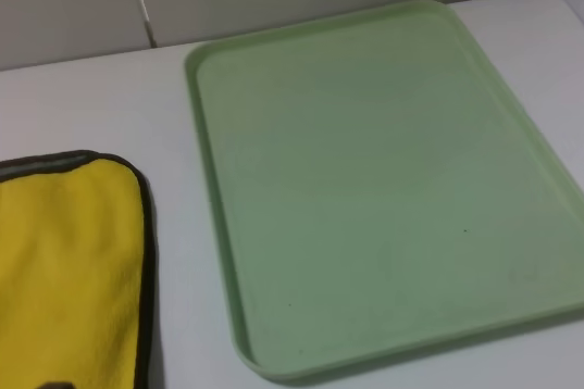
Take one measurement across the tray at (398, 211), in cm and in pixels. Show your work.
Actual size ≈ 27.2 cm
Edge pixels: (215, 219), (542, 138)
Size in the image = √((542 - 215)² + (219 - 138)²) = 337 px
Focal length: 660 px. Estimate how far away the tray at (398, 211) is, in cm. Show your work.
Depth = focal length × actual size / size in the image = 660 × 27.2 / 337 = 53.3 cm
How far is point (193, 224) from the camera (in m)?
0.508
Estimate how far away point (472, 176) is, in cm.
52.6
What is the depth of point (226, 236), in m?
0.499
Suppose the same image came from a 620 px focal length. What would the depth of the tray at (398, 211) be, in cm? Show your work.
Depth = focal length × actual size / size in the image = 620 × 27.2 / 337 = 50.0 cm
